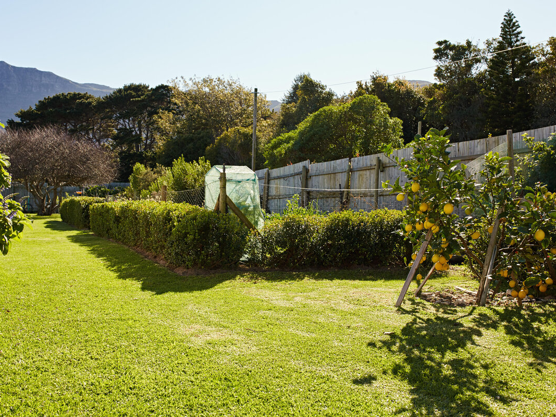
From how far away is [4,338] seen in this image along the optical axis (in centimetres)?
338

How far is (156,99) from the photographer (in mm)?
47696

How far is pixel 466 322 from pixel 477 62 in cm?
2781

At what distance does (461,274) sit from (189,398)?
532 cm

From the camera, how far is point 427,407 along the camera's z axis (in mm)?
2415

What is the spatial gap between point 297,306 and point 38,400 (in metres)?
2.71

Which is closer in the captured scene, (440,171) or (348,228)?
(440,171)

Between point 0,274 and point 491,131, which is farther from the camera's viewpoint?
point 491,131

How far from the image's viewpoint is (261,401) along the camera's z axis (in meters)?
2.48

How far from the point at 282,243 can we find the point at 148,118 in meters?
46.2

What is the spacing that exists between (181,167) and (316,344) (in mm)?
10931

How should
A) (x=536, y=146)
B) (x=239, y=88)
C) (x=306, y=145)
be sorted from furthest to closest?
(x=239, y=88)
(x=306, y=145)
(x=536, y=146)

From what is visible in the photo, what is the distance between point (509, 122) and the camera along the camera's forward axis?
71.1 feet

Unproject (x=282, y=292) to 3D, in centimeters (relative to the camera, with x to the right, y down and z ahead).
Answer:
(5, 111, 536)

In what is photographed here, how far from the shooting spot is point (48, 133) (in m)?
29.2

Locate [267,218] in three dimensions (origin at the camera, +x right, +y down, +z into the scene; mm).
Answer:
(-265, 242, 9676)

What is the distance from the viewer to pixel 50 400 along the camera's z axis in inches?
96.6

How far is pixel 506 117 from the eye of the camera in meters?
21.9

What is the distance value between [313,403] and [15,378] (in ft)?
6.56

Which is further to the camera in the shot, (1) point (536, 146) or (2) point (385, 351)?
(1) point (536, 146)

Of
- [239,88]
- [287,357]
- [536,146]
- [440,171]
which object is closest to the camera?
[287,357]

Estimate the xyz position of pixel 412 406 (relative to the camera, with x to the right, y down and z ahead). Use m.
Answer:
(0.80, 1.18, 2.43)

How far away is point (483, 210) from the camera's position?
4.37 metres
